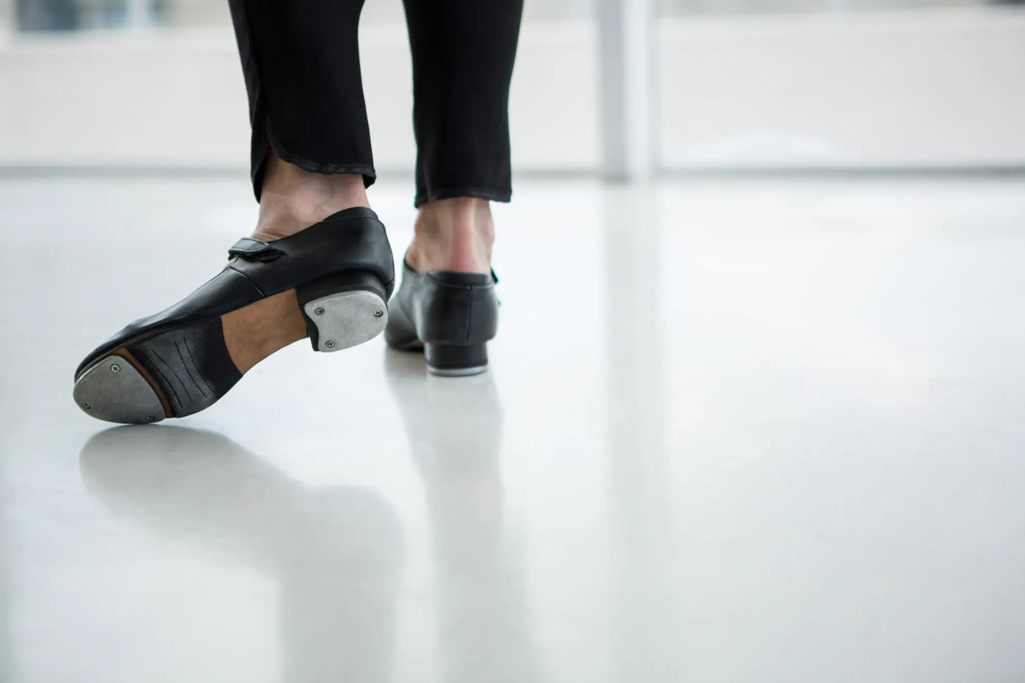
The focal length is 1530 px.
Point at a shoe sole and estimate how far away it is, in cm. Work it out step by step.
Position in the image: (146, 394)
Endpoints: (78, 403), (385, 305)
Apparent size = sqrt((385 - 78)**2 + (403 - 305)**2) = 322 px
Real size ~ 22.3 cm
Distance from the camera = focal length * real size / apparent size = 1530 * 22.3 / 322 = 106.0 cm
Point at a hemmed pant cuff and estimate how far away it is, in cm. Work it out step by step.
Position in the image: (460, 193)
Endpoints: (416, 195), (512, 193)
Apparent size = sqrt((512 - 416)**2 + (195 - 193)**2) = 96 px
Real size ~ 7.4 cm
Distance from the camera = focal length * real size / apparent size = 1530 * 7.4 / 96 = 117.9 cm
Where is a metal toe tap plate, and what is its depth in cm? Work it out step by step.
Position in the image: (117, 393)
Endpoints: (79, 378), (163, 412)
Apparent size = sqrt((163 - 79)**2 + (412 - 378)**2) = 91 px
Real size ~ 6.3 cm
Distance from the camera = focal length * real size / apparent size = 1530 * 6.3 / 91 = 105.9 cm
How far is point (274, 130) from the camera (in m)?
1.054
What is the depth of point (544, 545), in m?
0.880
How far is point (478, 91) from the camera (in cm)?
117.8
